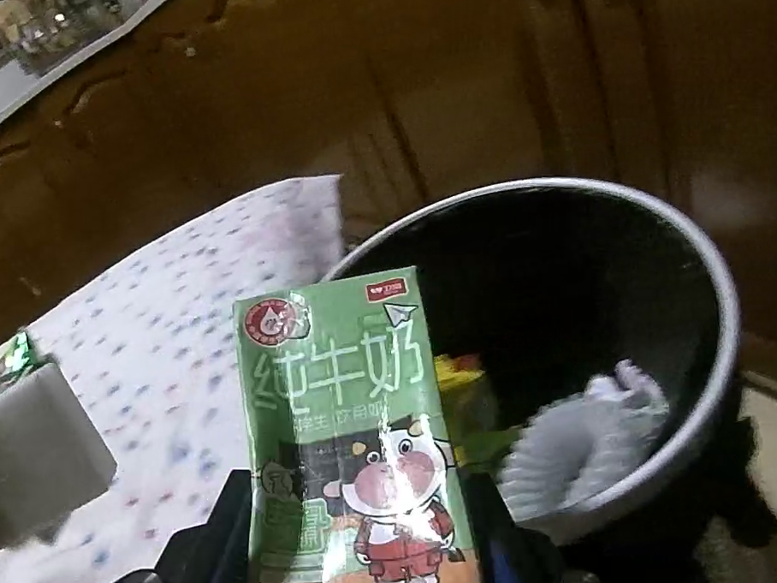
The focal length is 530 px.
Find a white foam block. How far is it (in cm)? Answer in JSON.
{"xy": [28, 449], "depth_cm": 15.3}
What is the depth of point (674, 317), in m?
0.228
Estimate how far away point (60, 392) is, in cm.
15.9
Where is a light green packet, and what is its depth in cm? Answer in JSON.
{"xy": [361, 538], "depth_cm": 9.5}
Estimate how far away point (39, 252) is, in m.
1.378
